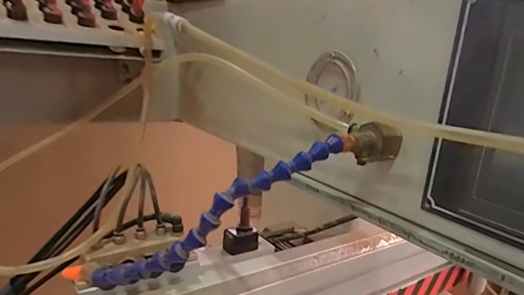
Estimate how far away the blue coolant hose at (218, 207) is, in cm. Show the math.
Edge pixels: (89, 286), (353, 145)
Physical size ≈ 22.2 cm
Size in the image = sqrt((353 - 89)^2 + (286 - 145)^2) = 299 px
Focal length ≈ 400 px
Depth = focal length * physical size / size in the image = 400 * 22.2 / 299 = 29.7 cm
